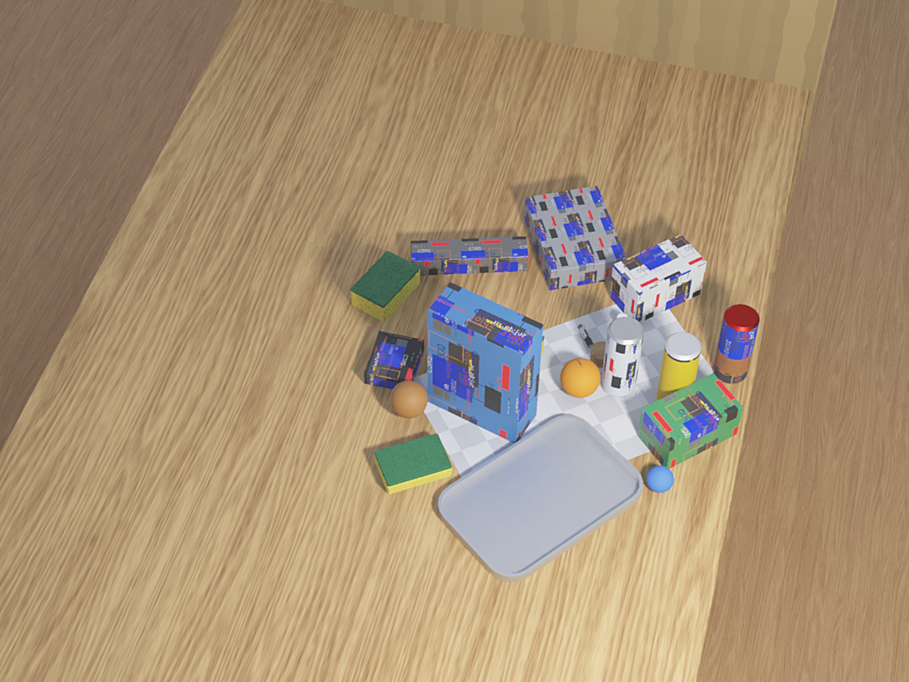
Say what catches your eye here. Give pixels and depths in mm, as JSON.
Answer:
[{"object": "tray", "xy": [539, 498], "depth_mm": 2438}]

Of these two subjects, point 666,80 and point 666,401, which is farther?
point 666,80

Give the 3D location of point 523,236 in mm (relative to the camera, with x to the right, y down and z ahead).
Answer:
(112, -168, 2721)

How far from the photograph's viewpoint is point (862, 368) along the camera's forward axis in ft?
11.06

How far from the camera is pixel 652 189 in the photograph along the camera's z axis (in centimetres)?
284.2

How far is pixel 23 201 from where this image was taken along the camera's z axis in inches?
143.52

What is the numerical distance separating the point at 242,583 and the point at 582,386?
22.94 inches

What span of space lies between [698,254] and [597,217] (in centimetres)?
18.9

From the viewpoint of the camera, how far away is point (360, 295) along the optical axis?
263.8cm

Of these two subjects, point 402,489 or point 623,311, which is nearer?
point 402,489

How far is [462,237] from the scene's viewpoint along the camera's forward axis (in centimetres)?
276.8

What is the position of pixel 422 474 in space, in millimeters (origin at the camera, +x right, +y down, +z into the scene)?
(-47, 194, 2436)

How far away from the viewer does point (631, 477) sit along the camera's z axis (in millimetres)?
2463

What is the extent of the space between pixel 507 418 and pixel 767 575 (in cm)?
83.7

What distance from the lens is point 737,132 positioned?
115.40 inches

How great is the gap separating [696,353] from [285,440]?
2.031 feet

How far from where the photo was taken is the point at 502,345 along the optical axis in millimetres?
2346

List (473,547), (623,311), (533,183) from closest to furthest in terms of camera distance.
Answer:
(473,547) → (623,311) → (533,183)
